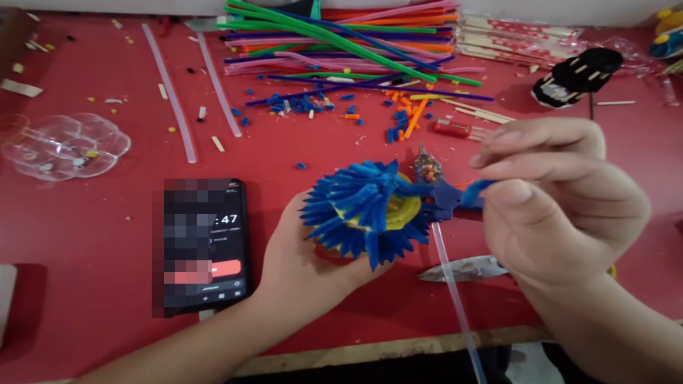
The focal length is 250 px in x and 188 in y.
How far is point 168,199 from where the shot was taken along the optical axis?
0.804ft

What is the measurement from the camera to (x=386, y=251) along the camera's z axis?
0.495 ft

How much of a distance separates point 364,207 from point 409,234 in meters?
0.049

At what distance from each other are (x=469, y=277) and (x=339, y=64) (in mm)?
385

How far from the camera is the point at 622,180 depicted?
95mm

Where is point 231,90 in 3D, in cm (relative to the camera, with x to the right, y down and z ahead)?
(-13.9, -17.2, 32.3)

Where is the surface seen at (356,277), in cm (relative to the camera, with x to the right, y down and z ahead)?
(1.1, 7.8, 16.9)

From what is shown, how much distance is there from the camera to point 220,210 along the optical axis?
253 mm

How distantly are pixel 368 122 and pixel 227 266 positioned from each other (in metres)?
0.264

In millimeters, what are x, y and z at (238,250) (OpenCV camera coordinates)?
(-98, 75, 244)

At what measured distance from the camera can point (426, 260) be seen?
25.1 cm

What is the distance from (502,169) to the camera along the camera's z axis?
9.3 cm

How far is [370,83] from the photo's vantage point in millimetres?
337

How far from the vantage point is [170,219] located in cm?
24.6

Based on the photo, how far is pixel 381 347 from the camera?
0.740 feet
